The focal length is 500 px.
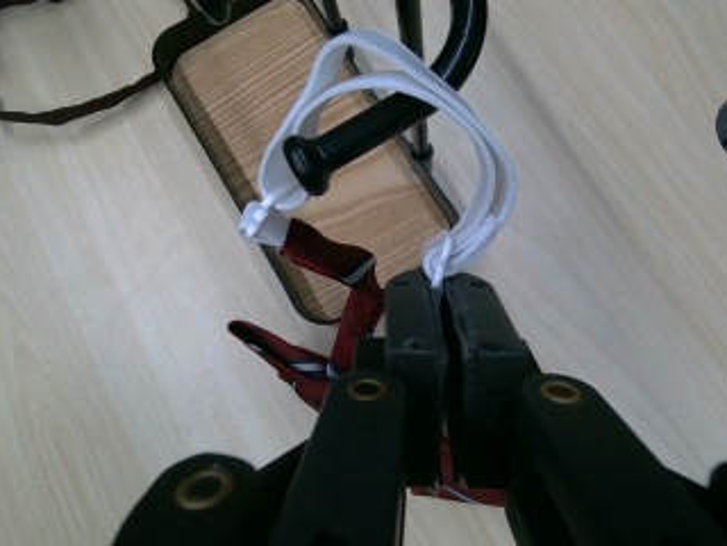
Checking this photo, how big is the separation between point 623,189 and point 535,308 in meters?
0.089

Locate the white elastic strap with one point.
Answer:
(405, 85)

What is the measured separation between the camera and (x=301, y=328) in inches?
11.37

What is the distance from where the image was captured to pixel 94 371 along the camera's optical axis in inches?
11.60

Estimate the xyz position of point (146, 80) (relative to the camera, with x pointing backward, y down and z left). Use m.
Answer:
(-0.313, -0.120, 0.135)

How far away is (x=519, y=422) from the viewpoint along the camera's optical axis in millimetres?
69

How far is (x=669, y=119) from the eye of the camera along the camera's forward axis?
290 millimetres

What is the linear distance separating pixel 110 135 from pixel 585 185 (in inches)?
11.61

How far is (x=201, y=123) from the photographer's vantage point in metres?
0.304

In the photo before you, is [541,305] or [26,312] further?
[26,312]

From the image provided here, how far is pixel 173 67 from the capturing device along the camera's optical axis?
1.016 feet

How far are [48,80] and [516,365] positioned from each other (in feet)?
1.203

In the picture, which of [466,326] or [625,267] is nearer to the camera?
[466,326]

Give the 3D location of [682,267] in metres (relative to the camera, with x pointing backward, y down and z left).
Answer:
(-0.276, -0.003, -0.185)

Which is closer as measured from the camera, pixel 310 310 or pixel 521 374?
pixel 521 374

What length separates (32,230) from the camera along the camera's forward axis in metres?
0.312

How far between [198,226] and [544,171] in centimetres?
21.1

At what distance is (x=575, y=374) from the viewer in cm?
27.3
